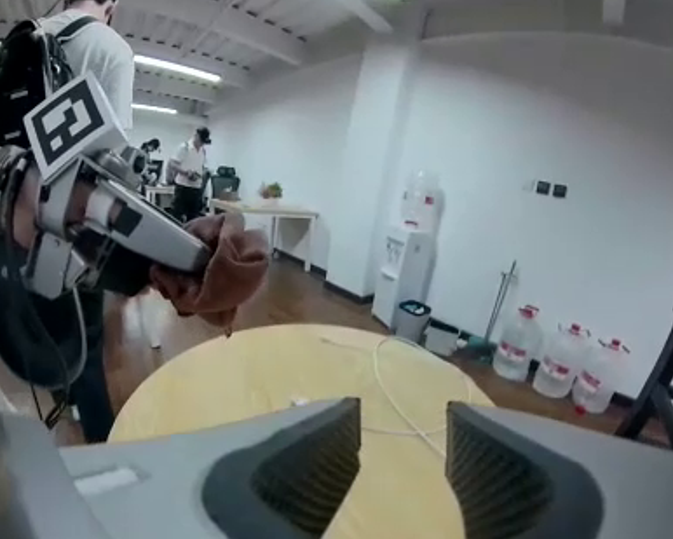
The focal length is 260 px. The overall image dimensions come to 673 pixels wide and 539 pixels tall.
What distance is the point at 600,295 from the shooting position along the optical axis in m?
1.01

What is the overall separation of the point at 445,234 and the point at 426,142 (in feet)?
2.28

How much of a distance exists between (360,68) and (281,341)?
2.56 m

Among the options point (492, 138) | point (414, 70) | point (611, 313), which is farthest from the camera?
point (414, 70)

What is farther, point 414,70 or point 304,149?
point 304,149

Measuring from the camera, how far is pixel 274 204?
2788 mm

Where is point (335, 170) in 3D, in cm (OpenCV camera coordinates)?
(-3.0, -94.2, 245.1)

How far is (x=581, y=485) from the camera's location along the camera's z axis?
0.03 meters

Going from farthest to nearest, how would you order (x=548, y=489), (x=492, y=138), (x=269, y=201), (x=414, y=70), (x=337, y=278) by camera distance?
(x=269, y=201) > (x=337, y=278) > (x=414, y=70) > (x=492, y=138) > (x=548, y=489)

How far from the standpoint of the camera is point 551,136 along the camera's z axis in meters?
1.12

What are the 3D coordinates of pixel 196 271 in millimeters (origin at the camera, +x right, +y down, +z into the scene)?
(-104, 1, 193)

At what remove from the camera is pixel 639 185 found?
786 mm

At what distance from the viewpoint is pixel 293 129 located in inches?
112.76

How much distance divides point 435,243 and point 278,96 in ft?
9.06

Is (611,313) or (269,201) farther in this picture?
(269,201)

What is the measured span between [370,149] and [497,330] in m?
1.64

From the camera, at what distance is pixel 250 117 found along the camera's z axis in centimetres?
354.4

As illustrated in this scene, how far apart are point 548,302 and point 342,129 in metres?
2.24

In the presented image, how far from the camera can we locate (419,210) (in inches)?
68.62

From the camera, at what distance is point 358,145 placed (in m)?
2.02

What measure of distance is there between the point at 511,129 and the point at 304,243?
7.591ft

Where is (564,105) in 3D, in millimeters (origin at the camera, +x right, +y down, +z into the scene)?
(1262, -998, 1021)

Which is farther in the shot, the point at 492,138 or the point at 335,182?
the point at 335,182
